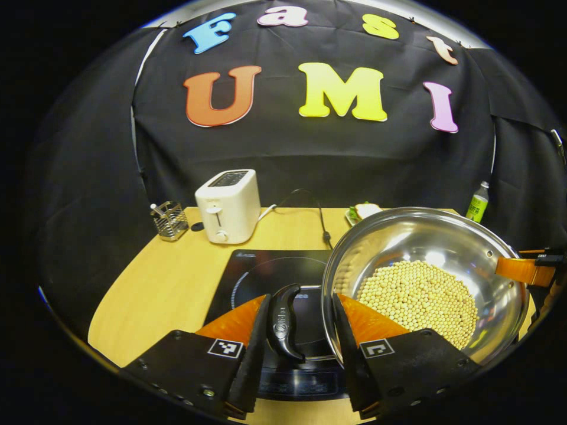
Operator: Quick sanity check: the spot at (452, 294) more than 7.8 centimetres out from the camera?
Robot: Yes.
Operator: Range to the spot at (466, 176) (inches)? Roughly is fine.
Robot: The camera is 22 inches from the spot at (466, 176).
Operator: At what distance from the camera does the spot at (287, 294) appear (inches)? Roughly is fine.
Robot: It's 5 inches away.
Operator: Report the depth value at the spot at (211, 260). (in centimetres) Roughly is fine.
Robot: 42 centimetres, roughly.
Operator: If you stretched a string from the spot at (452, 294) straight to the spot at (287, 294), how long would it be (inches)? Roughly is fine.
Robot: Straight line: 9 inches.
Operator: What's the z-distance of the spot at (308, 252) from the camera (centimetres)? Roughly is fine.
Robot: It's roughly 39 centimetres from the lens.
